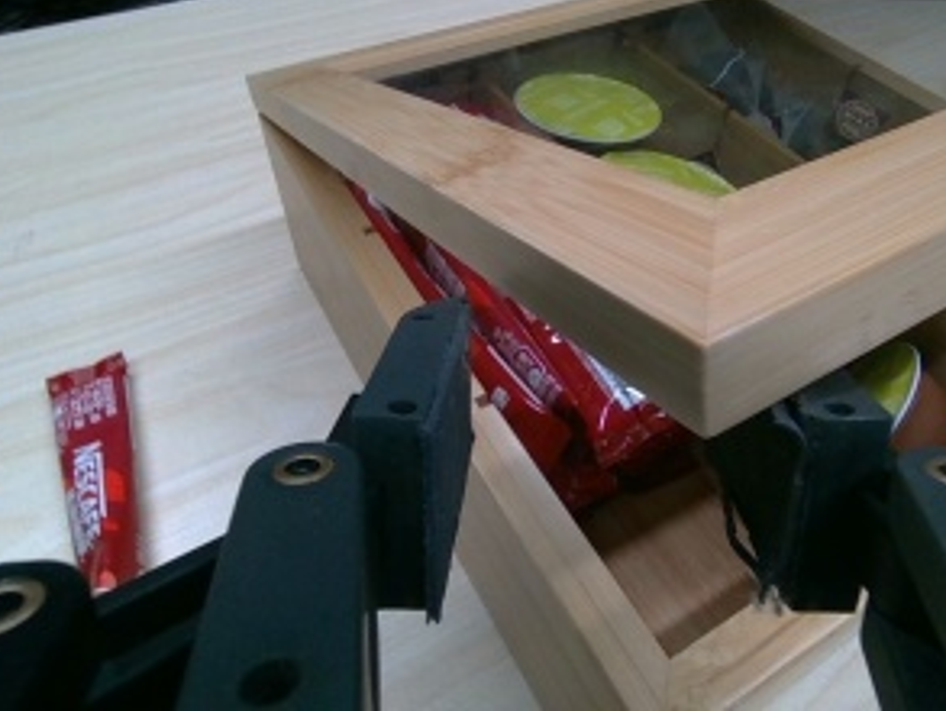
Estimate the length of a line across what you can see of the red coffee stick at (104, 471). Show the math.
Physical span ≈ 2.1 cm
Edge pixels: (62, 477), (129, 469)
Apparent span = √((129 − 62)² + (477 − 469)²) = 67 px
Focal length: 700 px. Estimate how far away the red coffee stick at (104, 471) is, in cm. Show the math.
Depth = focal length × physical span ÷ apparent span = 700 × 2.1 ÷ 67 = 21.9 cm
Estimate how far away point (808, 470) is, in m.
0.074
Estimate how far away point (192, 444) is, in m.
0.239
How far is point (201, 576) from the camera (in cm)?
6.5
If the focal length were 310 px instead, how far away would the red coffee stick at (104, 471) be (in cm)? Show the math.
Depth = focal length × physical span ÷ apparent span = 310 × 2.1 ÷ 67 = 9.7 cm
